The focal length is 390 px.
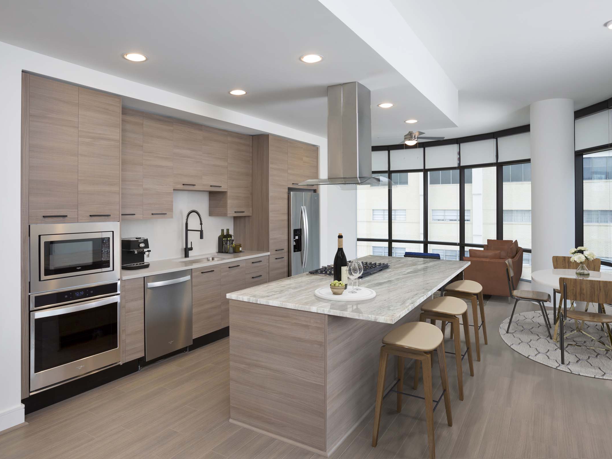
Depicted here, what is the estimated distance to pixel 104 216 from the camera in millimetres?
3234

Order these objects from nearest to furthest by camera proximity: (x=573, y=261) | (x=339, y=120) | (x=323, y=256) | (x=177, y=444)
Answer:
(x=177, y=444)
(x=339, y=120)
(x=573, y=261)
(x=323, y=256)

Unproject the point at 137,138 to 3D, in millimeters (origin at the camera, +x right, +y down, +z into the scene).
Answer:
(-1656, -898, 3799)

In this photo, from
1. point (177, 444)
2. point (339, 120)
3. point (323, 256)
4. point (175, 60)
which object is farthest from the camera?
point (323, 256)

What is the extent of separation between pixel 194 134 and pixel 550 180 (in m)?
4.77

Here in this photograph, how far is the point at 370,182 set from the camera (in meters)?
3.54

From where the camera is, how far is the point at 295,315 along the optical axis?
2368 millimetres

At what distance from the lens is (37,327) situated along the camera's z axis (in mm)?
2794

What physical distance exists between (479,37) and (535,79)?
1.59 m

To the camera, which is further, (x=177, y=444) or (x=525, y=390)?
(x=525, y=390)

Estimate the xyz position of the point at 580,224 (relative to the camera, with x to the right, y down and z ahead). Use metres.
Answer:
(4.13, -0.07, 5.93)

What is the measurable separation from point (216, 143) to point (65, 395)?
300 cm

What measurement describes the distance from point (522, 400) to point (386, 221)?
6028 millimetres

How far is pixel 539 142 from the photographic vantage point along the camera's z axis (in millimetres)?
5490

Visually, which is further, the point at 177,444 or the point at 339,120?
the point at 339,120

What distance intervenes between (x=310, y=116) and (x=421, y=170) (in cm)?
434

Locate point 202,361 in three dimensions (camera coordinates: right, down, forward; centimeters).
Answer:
(-101, 129, 380)

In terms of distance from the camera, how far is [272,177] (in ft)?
17.0

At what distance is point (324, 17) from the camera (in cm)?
223

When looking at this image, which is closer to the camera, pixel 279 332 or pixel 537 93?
pixel 279 332

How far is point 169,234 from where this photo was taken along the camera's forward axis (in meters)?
4.52

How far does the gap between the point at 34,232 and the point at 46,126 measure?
79cm

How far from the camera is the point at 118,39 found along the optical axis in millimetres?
2574
